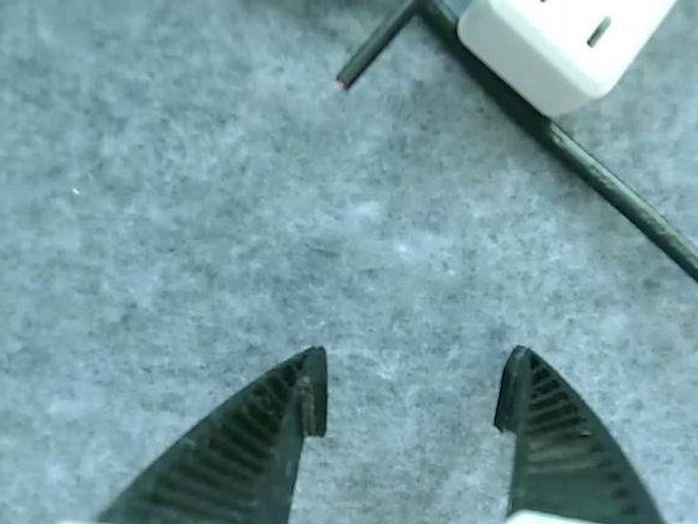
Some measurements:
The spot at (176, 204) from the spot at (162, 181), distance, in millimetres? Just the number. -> 7
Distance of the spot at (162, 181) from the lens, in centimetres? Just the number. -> 15
